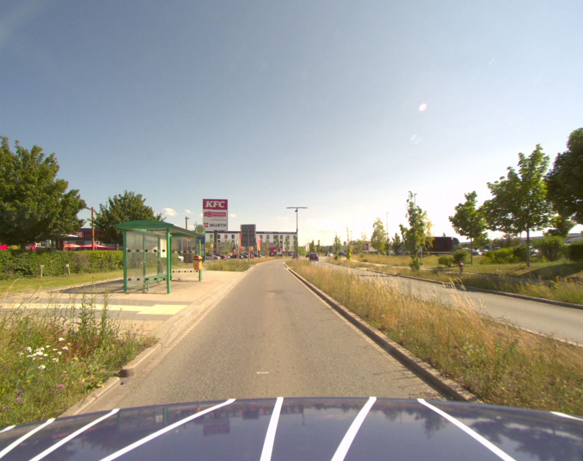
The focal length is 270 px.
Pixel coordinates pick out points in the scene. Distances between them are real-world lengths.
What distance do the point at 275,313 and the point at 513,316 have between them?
6623 mm

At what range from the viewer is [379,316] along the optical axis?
6.31 metres

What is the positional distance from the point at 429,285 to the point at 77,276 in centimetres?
1976

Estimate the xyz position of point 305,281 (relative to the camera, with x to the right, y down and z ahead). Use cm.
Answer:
(71, 287, 1494)

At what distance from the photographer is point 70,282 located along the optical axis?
11859mm

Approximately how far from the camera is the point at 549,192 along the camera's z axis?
15.8 metres

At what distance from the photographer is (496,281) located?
539 inches

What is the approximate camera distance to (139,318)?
250 inches

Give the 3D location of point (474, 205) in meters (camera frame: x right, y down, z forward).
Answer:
(15.79, -1.99, 24.86)

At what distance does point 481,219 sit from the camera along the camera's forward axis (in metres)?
21.1

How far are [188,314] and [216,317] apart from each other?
2.59 feet

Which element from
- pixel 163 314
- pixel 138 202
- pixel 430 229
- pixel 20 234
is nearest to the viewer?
pixel 163 314

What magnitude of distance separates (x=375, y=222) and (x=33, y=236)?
4270 centimetres

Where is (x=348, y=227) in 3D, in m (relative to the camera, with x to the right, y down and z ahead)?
(7.67, -0.18, 38.18)

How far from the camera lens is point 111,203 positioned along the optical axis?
22.3 metres

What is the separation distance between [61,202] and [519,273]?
2717 centimetres

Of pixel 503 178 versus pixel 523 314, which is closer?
pixel 523 314

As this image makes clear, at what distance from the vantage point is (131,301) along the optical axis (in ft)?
27.1

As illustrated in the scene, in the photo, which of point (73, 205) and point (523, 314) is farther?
point (73, 205)

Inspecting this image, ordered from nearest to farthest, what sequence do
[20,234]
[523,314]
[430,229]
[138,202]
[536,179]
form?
[523,314] → [20,234] → [536,179] → [138,202] → [430,229]

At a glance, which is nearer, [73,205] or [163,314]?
[163,314]

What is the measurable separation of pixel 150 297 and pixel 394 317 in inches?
316

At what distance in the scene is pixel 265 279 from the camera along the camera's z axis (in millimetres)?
17545
